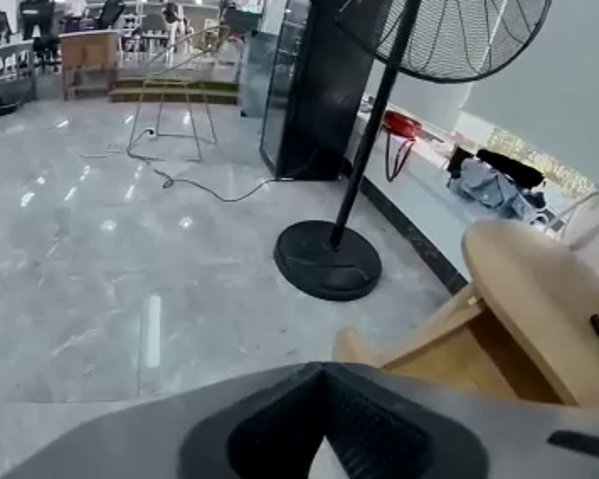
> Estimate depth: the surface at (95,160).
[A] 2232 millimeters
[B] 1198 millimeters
[B] 1198 millimeters
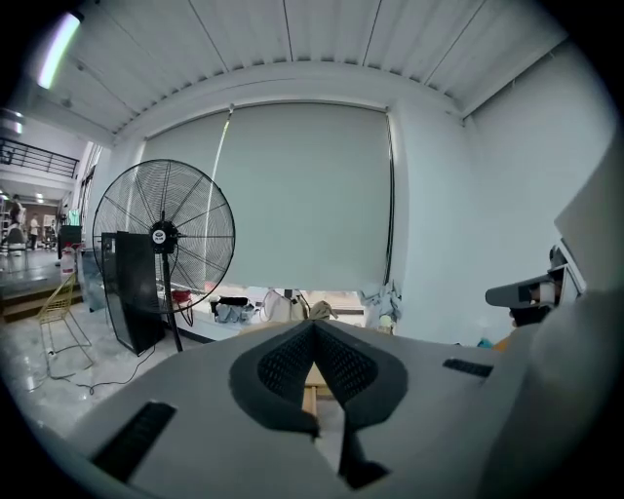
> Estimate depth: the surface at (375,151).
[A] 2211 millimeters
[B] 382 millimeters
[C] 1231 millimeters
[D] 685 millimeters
[C] 1231 millimeters
